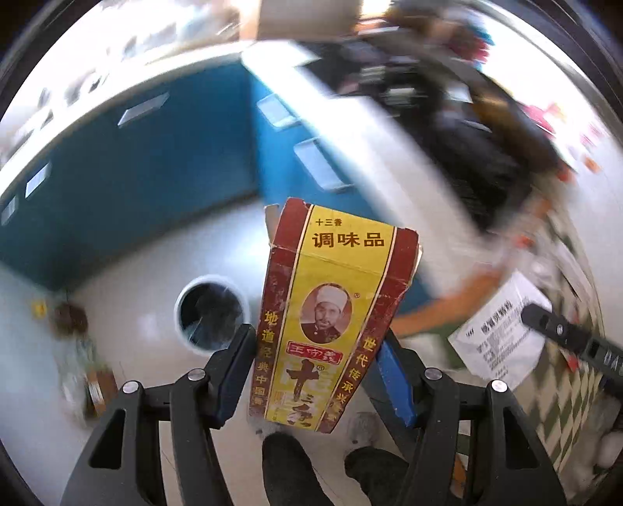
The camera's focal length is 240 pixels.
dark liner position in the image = column 212, row 311
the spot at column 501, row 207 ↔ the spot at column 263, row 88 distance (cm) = 61
